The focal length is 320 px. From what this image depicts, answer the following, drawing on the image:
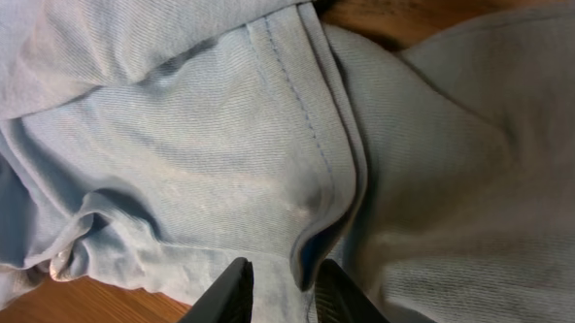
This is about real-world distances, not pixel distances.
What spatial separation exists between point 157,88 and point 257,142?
0.042 metres

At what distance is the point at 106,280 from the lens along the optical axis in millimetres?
178

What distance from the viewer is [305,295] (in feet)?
0.386

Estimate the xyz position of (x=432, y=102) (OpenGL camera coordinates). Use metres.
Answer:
(0.038, 0.016, -0.083)

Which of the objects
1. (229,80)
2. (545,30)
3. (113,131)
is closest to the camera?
(545,30)

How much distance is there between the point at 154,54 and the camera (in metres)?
0.096

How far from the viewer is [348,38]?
0.087 meters

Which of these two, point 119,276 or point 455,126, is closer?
point 455,126

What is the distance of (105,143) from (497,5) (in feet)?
0.477

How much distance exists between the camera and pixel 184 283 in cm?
15.1

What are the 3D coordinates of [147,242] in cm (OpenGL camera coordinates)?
(-6.8, -3.9, -15.1)

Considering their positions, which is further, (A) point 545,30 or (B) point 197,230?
(B) point 197,230

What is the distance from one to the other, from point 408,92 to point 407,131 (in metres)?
0.010

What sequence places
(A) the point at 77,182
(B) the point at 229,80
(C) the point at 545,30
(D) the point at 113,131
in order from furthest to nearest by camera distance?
(A) the point at 77,182
(D) the point at 113,131
(B) the point at 229,80
(C) the point at 545,30

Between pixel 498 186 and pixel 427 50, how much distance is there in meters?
0.040

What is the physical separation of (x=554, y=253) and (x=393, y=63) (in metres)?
0.063

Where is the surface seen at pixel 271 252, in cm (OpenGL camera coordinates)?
(-0.6, -3.5, -11.9)

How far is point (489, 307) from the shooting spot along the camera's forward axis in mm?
87

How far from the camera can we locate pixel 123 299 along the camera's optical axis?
0.202m

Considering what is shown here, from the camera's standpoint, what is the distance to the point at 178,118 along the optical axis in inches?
4.26

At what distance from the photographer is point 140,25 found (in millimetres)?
93

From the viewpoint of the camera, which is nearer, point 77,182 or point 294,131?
point 294,131

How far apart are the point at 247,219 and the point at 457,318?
0.074 metres
